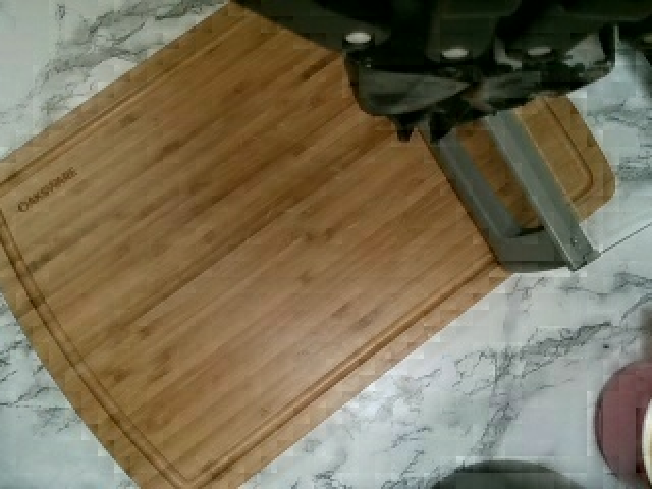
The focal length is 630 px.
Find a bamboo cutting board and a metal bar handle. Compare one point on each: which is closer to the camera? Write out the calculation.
Bamboo cutting board: pixel (257, 245), depth ~ 45.9 cm
Metal bar handle: pixel (540, 192), depth ~ 40.0 cm
Depths: 40.0 < 45.9
Closer to the camera: metal bar handle
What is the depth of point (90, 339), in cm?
45.1
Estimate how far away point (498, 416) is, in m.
0.454
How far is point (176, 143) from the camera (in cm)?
47.1
